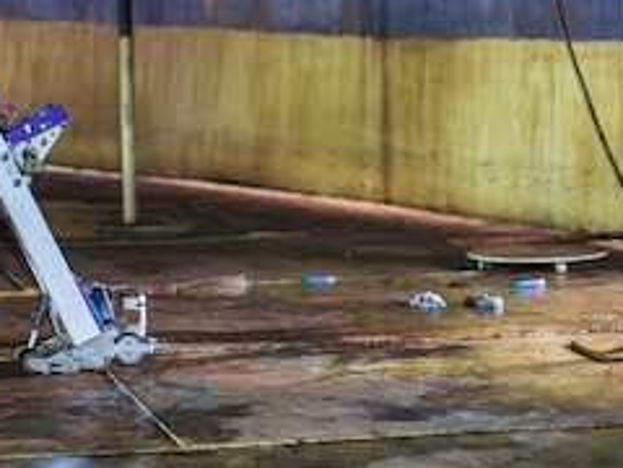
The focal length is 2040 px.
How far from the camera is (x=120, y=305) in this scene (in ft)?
32.2

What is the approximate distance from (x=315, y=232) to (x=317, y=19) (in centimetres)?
257

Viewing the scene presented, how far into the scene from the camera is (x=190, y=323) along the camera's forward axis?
936 centimetres

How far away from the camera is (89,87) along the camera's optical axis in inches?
665

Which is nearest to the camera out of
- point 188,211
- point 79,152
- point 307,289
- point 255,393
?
point 255,393

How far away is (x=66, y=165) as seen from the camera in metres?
17.2

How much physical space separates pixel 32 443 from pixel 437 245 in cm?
542

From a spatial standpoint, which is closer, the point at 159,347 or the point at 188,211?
the point at 159,347

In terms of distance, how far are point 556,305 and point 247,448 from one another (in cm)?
328

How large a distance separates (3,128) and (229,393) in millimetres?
1375

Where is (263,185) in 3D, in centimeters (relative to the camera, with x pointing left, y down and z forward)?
(36, -36, 1539)

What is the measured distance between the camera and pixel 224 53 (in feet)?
51.3

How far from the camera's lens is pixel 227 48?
15.6 metres

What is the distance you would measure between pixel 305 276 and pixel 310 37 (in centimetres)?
442

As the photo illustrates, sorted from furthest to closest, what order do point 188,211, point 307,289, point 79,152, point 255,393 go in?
point 79,152 > point 188,211 > point 307,289 > point 255,393

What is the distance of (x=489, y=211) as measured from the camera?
523 inches

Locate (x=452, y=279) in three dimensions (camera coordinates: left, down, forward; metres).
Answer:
(-0.74, 0.24, 10.72)

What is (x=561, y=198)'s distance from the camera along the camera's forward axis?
41.6 feet

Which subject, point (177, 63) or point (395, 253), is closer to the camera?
point (395, 253)

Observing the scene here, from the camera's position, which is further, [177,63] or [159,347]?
[177,63]

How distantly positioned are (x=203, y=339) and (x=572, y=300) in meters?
2.04

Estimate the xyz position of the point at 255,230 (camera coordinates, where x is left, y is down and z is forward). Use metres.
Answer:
(0.36, -0.03, 12.95)

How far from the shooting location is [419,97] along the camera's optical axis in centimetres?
1391
